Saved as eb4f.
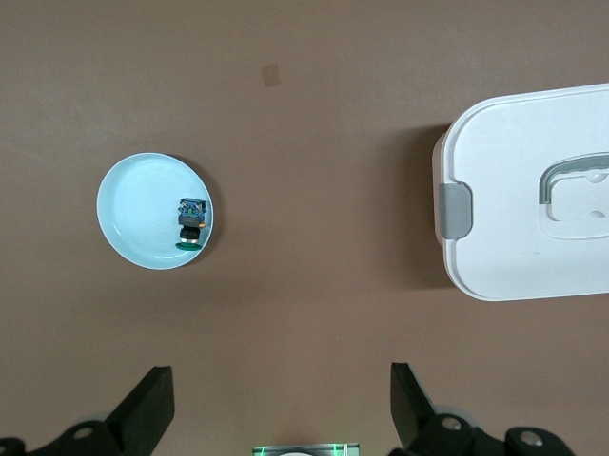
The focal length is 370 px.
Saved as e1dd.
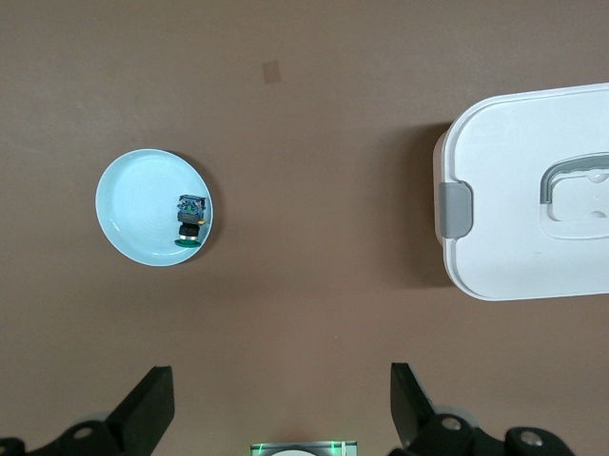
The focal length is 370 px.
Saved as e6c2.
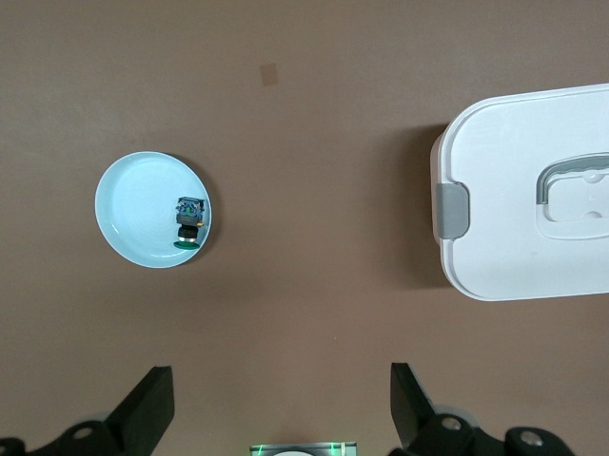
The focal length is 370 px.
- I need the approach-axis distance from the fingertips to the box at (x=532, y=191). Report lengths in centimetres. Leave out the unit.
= 25.5
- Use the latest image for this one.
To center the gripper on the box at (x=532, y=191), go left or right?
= right
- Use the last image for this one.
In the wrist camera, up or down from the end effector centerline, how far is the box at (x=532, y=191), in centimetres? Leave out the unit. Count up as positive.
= 8.6
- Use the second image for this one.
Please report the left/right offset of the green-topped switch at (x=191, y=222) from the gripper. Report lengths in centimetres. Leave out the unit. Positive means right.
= -16.8
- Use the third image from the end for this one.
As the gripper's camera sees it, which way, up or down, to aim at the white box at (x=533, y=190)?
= up
